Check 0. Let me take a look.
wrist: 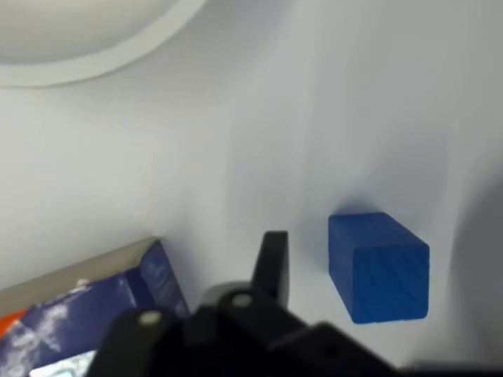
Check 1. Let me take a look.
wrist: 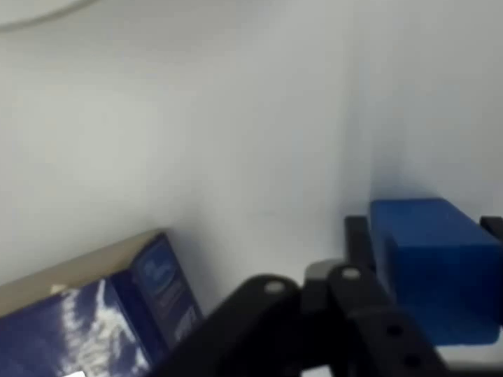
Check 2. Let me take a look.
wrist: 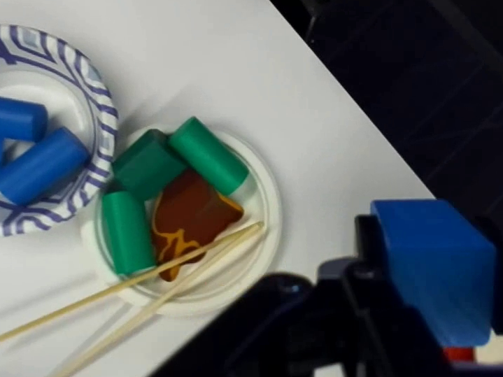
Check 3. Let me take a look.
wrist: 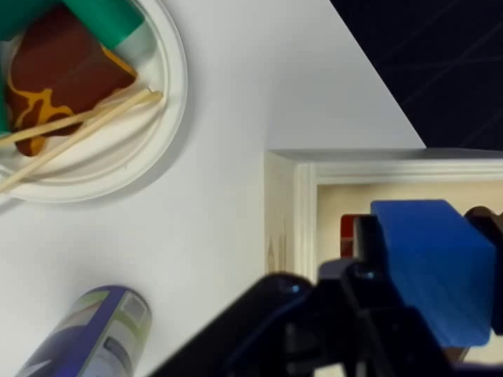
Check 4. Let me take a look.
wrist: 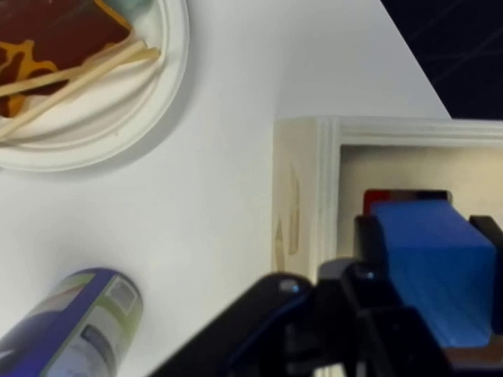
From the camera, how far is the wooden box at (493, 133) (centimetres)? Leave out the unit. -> 17.1
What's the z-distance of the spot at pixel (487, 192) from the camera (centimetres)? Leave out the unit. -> 18.9
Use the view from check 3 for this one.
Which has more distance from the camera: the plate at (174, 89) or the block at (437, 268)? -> plate
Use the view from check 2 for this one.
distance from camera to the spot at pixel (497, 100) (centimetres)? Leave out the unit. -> 120.4
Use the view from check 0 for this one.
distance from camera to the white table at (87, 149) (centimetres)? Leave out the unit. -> 24.6
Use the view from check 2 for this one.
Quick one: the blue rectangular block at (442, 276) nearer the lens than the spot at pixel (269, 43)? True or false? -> True
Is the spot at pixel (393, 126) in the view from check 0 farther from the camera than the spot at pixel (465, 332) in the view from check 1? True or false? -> True
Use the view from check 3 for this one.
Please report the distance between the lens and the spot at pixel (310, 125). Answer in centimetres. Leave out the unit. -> 34.7
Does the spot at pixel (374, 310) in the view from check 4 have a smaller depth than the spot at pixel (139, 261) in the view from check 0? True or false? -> True
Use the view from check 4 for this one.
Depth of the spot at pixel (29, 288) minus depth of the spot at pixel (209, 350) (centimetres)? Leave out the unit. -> 20.7
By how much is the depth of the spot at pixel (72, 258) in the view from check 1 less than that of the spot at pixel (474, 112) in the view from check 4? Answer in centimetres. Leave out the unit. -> 88.1
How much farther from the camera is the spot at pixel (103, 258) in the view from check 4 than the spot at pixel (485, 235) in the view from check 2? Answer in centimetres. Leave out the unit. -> 16.6
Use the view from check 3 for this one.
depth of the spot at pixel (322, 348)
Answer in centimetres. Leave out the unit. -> 11.9
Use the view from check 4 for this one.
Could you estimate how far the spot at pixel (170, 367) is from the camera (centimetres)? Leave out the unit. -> 9.6
